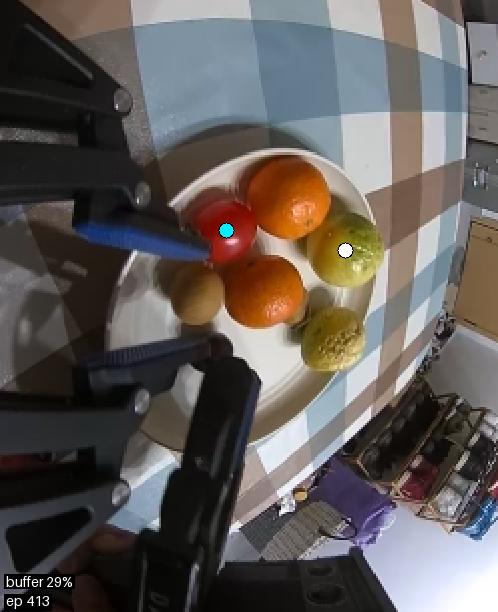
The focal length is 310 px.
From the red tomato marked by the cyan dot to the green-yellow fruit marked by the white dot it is eight centimetres.
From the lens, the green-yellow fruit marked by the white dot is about nineteen centimetres away.
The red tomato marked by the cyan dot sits fifteen centimetres from the camera.
